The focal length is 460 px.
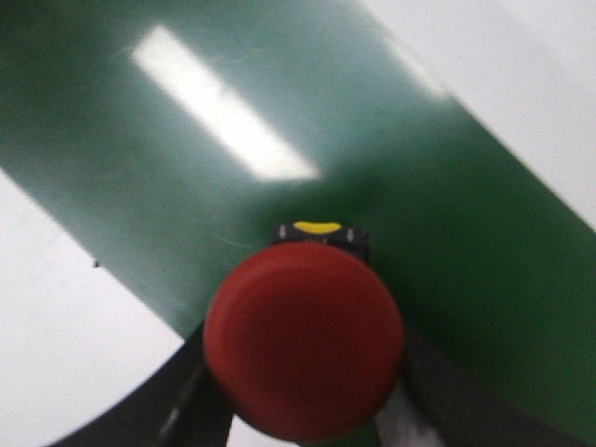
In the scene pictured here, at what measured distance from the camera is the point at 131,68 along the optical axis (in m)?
0.189

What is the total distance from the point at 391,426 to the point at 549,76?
0.232 meters

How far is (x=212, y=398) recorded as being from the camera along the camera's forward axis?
9.0 cm

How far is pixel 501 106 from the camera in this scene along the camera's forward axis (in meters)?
0.256

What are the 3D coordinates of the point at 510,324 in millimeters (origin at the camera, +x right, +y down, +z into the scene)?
(89, 46, 190)

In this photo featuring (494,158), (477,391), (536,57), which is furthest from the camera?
(536,57)

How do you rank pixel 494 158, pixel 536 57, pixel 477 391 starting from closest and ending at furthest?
1. pixel 477 391
2. pixel 494 158
3. pixel 536 57

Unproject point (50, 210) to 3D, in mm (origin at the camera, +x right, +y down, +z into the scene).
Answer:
(-101, -1, 192)

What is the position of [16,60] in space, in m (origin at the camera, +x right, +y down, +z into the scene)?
(-0.115, -0.063, 0.190)

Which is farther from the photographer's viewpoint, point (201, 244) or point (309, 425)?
point (201, 244)

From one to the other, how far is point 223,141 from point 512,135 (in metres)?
0.165

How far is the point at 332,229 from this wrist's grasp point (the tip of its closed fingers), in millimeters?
29

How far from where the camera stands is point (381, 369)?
3.26 inches

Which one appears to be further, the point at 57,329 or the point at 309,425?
the point at 57,329

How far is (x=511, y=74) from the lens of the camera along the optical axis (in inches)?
10.02

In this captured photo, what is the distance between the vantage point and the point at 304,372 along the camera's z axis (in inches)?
3.24

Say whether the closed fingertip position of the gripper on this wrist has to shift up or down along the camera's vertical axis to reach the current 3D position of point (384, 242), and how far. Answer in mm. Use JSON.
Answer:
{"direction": "up", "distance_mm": 20}

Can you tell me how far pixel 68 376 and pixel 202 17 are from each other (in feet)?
0.709

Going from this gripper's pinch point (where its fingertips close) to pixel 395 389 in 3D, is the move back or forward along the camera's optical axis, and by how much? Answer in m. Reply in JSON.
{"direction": "back", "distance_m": 0.028}

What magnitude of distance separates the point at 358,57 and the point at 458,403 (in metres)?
0.147

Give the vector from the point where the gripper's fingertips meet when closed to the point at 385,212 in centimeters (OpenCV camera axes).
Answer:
(3.4, -3.2, 7.3)

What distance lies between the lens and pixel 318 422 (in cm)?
8.3

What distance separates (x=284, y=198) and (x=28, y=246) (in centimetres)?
17.1

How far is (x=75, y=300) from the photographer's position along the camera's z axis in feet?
0.882

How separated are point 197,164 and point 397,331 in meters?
0.128

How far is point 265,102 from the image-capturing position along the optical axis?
0.619ft
